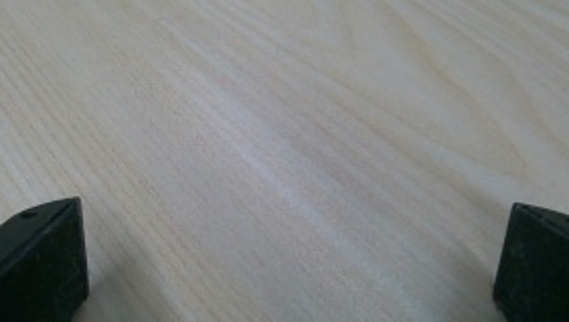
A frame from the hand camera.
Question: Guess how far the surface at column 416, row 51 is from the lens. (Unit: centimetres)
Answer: Depth: 13.8 centimetres.

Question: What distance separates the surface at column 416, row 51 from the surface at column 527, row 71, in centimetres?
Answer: Roughly 3.3 centimetres.

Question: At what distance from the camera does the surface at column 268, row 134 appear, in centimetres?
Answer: Roughly 11.9 centimetres from the viewpoint.

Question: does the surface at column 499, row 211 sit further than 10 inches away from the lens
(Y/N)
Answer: N

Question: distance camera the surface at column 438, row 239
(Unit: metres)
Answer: About 0.108 metres.

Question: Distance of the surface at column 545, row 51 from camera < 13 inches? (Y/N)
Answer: Y

